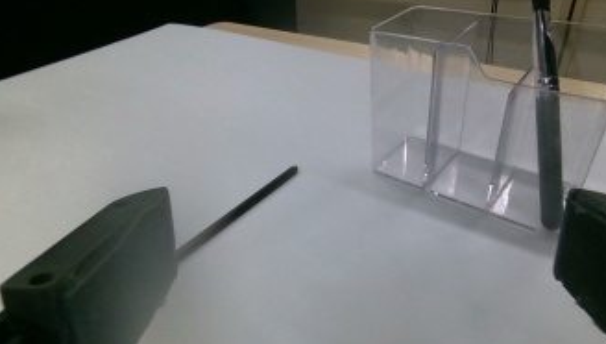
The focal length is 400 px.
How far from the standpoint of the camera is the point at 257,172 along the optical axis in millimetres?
301

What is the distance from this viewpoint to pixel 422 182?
259mm

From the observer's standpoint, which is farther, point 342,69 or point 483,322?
point 342,69

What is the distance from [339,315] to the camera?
0.641 feet

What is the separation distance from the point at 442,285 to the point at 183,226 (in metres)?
0.161

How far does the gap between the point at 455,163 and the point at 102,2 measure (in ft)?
2.953

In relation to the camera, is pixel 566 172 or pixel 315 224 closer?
pixel 566 172

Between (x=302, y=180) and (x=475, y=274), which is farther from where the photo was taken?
(x=302, y=180)

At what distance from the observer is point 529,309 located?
183 mm

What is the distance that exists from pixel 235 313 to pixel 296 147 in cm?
15.3

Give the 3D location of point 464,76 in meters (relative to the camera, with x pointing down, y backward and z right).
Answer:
(-0.050, -0.204, 0.084)

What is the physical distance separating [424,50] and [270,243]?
0.140 m

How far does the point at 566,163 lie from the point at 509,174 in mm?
30

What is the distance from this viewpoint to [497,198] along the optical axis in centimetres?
22.8

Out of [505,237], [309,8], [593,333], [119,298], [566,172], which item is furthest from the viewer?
[309,8]

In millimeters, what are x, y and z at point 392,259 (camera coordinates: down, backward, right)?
(49, -219, 50)

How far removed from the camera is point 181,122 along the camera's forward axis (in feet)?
1.245

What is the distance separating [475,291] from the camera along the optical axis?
19.6 cm

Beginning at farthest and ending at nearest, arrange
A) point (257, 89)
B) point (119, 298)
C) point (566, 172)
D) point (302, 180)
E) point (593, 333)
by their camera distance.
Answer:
point (257, 89) > point (302, 180) > point (566, 172) > point (593, 333) > point (119, 298)

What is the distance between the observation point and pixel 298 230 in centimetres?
24.7

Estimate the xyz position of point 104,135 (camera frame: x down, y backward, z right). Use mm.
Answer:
(-33, -376, -180)

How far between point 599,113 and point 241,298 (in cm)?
19.4

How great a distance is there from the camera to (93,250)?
0.210 ft
